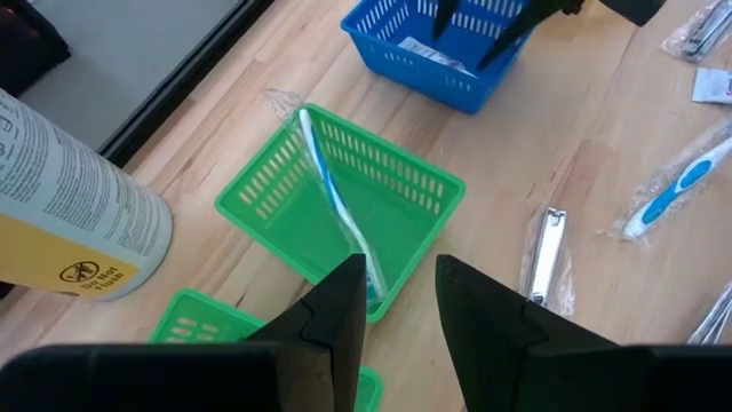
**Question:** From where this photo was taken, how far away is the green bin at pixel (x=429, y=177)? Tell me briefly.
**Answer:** The depth is 26.4 cm.

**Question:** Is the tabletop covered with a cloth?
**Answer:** No, it's bare

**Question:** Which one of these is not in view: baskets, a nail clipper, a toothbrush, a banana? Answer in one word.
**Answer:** Banana

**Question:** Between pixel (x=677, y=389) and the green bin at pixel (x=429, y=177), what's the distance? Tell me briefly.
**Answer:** approx 23.3 cm

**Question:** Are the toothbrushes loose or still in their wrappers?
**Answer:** Still in wrappers

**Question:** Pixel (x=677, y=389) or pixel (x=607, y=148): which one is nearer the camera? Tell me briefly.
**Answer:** Going with pixel (x=677, y=389).

